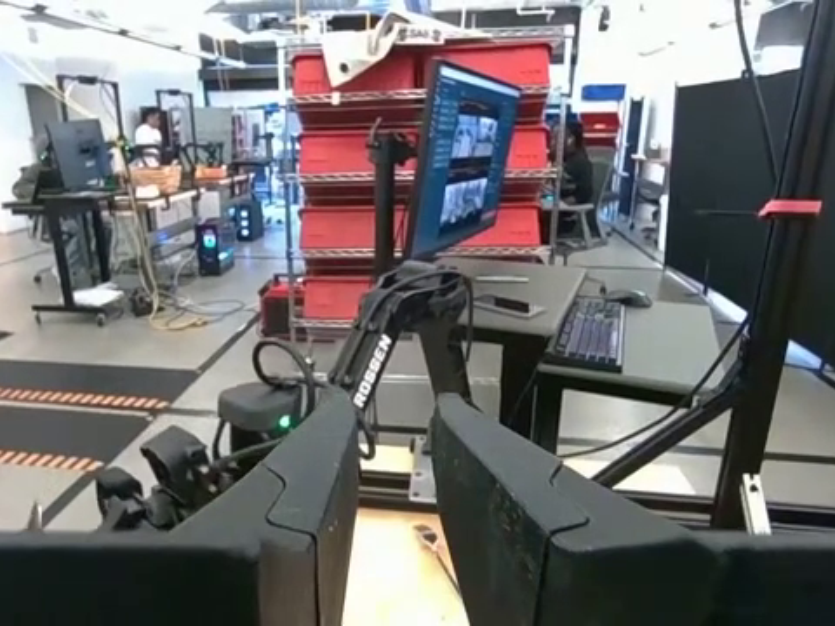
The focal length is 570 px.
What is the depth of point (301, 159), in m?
2.534
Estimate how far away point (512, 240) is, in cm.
241.1
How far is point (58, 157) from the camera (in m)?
3.689
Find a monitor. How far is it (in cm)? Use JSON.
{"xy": [470, 119], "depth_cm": 131.9}
